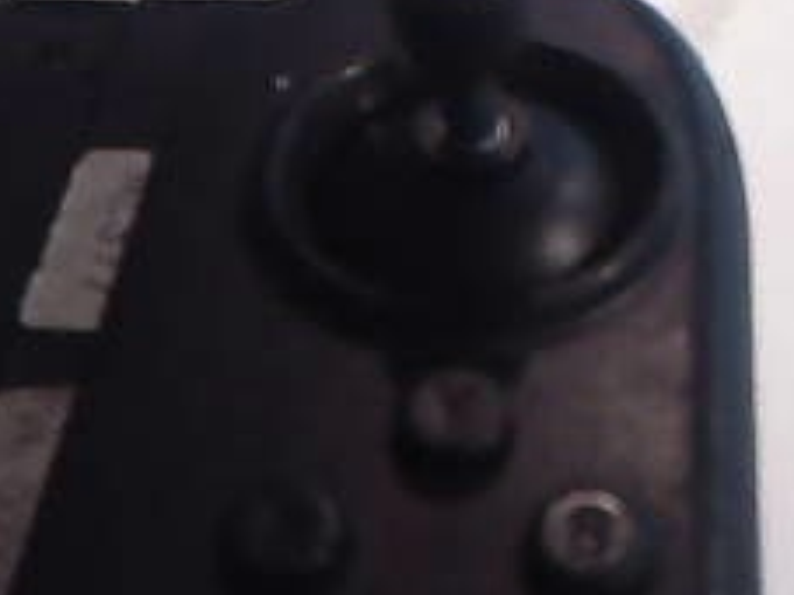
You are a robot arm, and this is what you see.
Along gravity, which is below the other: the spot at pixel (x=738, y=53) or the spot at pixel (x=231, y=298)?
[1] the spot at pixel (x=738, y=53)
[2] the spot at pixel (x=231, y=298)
1
